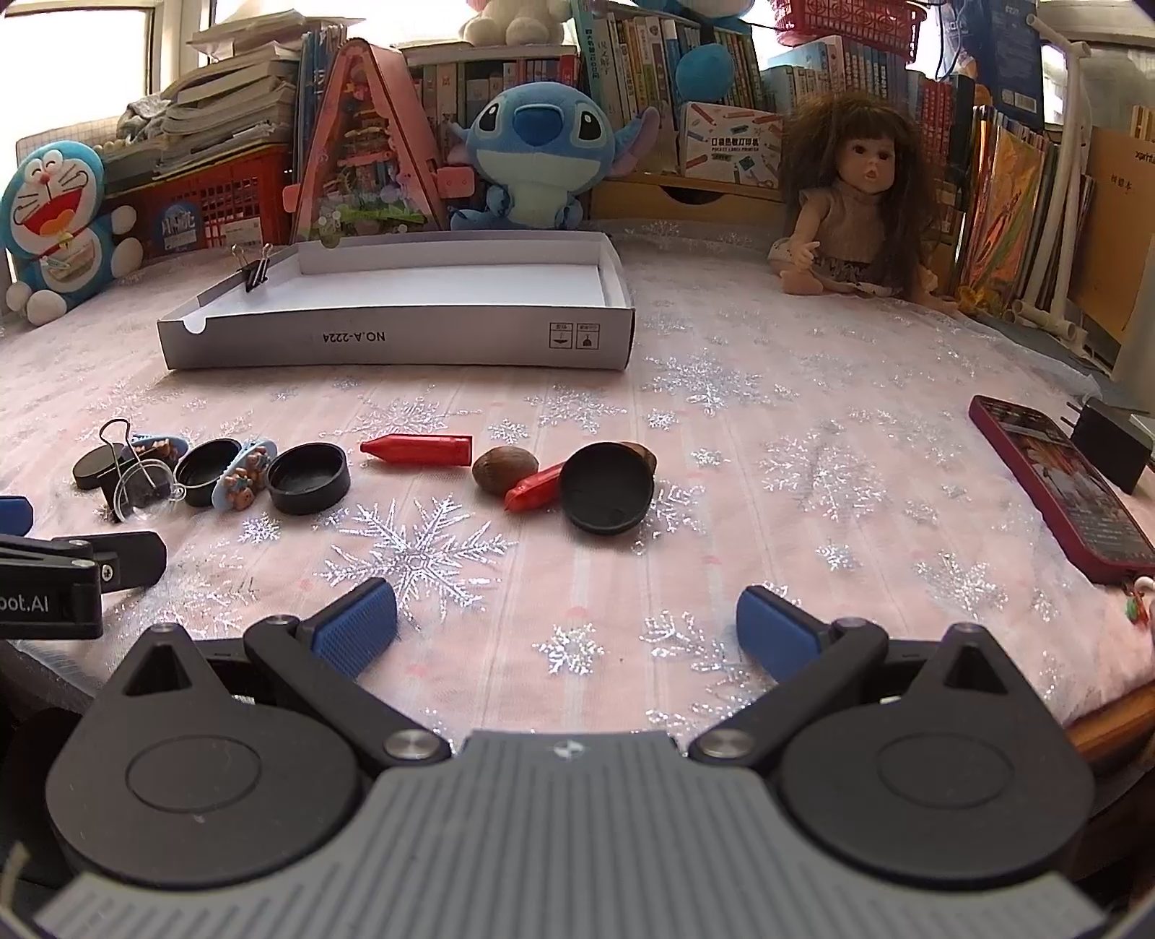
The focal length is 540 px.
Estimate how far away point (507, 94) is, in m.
0.438
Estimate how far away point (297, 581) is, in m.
0.153
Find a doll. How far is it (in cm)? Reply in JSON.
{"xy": [856, 180], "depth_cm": 43.6}
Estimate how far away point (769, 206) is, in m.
0.550
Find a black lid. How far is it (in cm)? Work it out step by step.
Location: (607, 480)
Endpoints: (559, 488), (653, 488)
Apparent size = 653 - 559 = 94 px
Actual size: about 3.2 cm
Depth = focal length * actual size / apparent size = 540 * 3.2 / 94 = 18.4 cm
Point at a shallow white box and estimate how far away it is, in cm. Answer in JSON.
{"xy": [370, 311], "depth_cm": 26.2}
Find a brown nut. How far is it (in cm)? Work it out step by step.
Location: (499, 467)
Endpoints: (479, 485), (526, 451)
Apparent size = sqrt((526 - 479)^2 + (485 - 451)^2) = 58 px
Actual size: about 2.2 cm
Depth = focal length * actual size / apparent size = 540 * 2.2 / 58 = 20.5 cm
